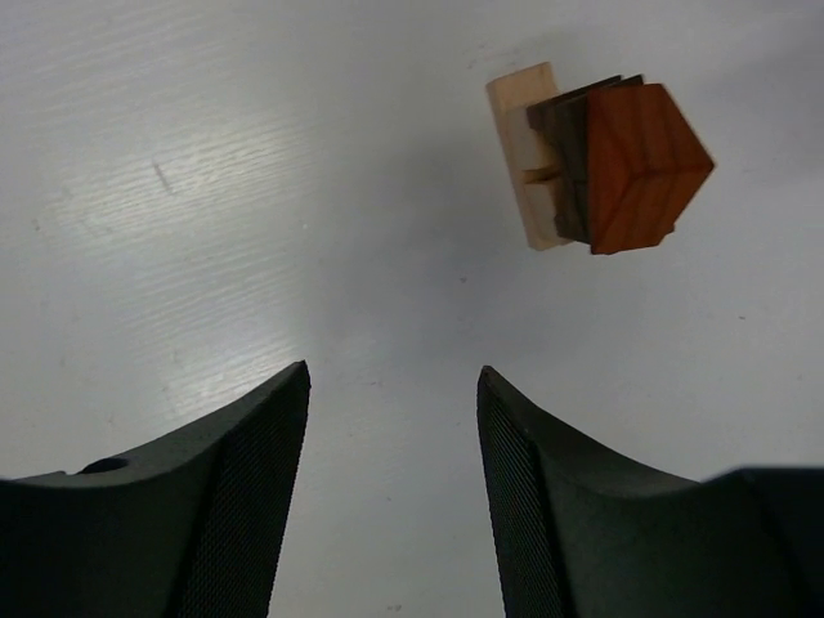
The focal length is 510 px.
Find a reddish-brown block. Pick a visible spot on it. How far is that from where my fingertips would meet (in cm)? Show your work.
Where the fingertips would meet: at (390, 372), depth ≈ 14.9 cm
Reddish-brown block: at (650, 164), depth ≈ 15.7 cm
Ahead = object depth − fingertip depth = 15.7 − 14.9 = 0.8 cm
Right of the fingertips ≈ 8.1 cm
Down from the fingertips ≈ -6.4 cm
Distance = √(ahead² + right² + down²) = √(0.8² + 8.1² + (-6.4)²) = 10.4 cm
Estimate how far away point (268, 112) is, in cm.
24.2
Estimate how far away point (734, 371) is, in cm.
32.1
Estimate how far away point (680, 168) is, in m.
0.157
